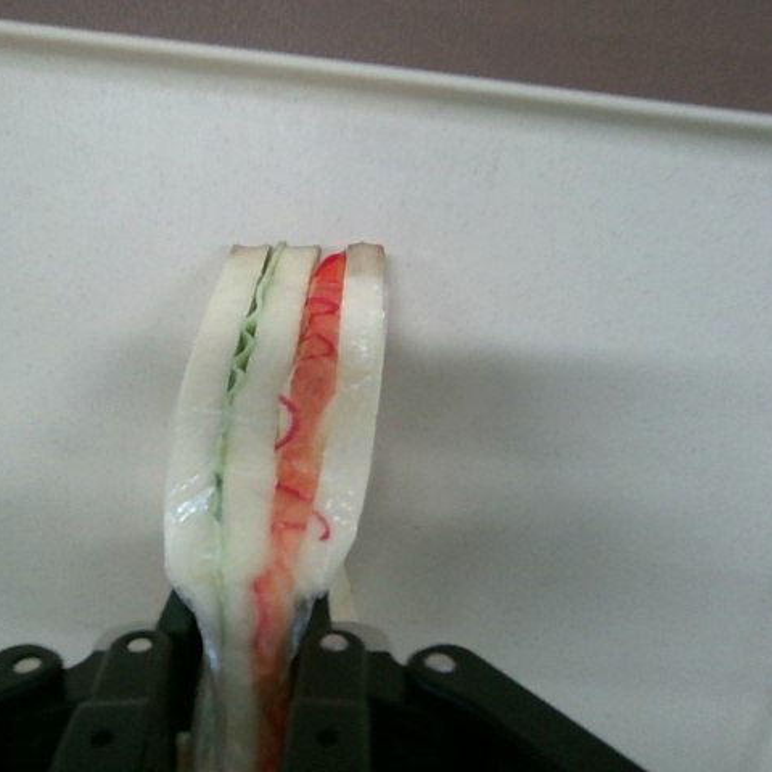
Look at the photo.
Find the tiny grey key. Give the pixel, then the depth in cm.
I can't answer that: there isn't a tiny grey key in the photo.
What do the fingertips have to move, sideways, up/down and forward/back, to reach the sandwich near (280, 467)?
0.7 cm to the right, then 4.0 cm up, then 2.0 cm back.
